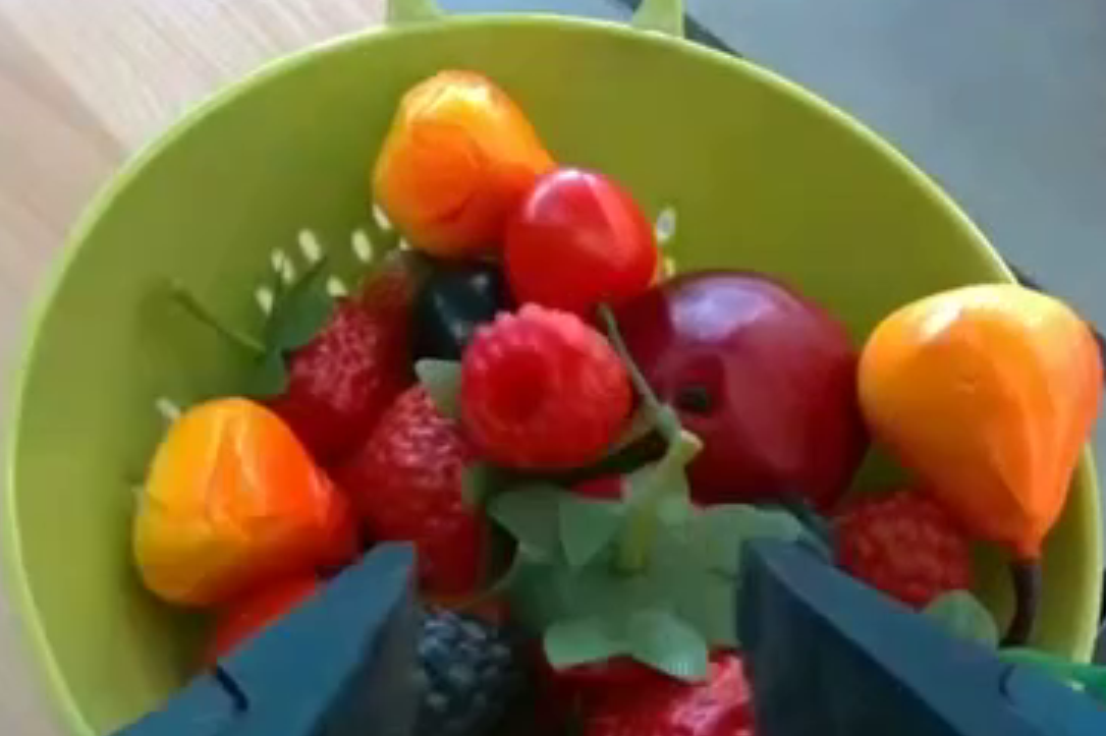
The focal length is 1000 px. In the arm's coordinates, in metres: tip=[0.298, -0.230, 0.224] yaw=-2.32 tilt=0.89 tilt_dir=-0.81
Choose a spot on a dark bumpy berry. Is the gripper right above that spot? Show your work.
Dark bumpy berry: pixel (472, 676)
Where the gripper would land: (576, 650)
Offset right in the picture ≈ -0.013 m
Offset up in the picture ≈ -0.002 m
Picture right, in the arm's axes = (cos(yaw), sin(yaw)) = (cos(-2.32), sin(-2.32)) = (-0.681, -0.732)
Picture up, in the arm's axes = (-sin(yaw), cos(yaw)) = (0.732, -0.681)
Move = offset right · picture right + offset up · picture up = -0.013 · (-0.681, -0.732) + (-0.002) · (0.732, -0.681) = (0.007, 0.011) m
Target = tip + move = (0.298, -0.230) + (0.007, 0.011) = (0.305, -0.219) m
Length of the move = √(0.007² + 0.011²) = 0.013 m
Lined up (within 0.02 m)? 0.013 < 0.02, so yes
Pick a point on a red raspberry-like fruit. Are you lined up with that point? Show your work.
Red raspberry-like fruit: pixel (548, 389)
Where the gripper would land: (576, 650)
Offset right in the picture ≈ -0.004 m
Offset up in the picture ≈ 0.033 m
Picture right, in the arm's axes = (cos(yaw), sin(yaw)) = (cos(-2.32), sin(-2.32)) = (-0.681, -0.732)
Picture up, in the arm's axes = (-sin(yaw), cos(yaw)) = (0.732, -0.681)
Move = offset right · picture right + offset up · picture up = -0.004 · (-0.681, -0.732) + 0.033 · (0.732, -0.681) = (0.027, -0.020) m
Target = tip + move = (0.298, -0.230) + (0.027, -0.020) = (0.325, -0.250) m
Length of the move = √(0.027² + (-0.020)²) = 0.034 m
Lined up (within 0.02 m)? 0.034 ≥ 0.02, so no
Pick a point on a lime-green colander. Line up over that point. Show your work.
Lime-green colander: pixel (792, 200)
Where the gripper would land: (576, 650)
Offset right in the picture ≈ 0.044 m
Offset up in the picture ≈ 0.088 m
Picture right, in the arm's axes = (cos(yaw), sin(yaw)) = (cos(-2.32), sin(-2.32)) = (-0.681, -0.732)
Picture up, in the arm's axes = (-sin(yaw), cos(yaw)) = (0.732, -0.681)
Move = offset right · picture right + offset up · picture up = 0.044 · (-0.681, -0.732) + 0.088 · (0.732, -0.681) = (0.034, -0.092) m
Target = tip + move = (0.298, -0.230) + (0.034, -0.092) = (0.332, -0.322) m
Length of the move = √(0.034² + (-0.092)²) = 0.098 m
Lined up already (within 0.02 m)? 0.098 ≥ 0.02, so no
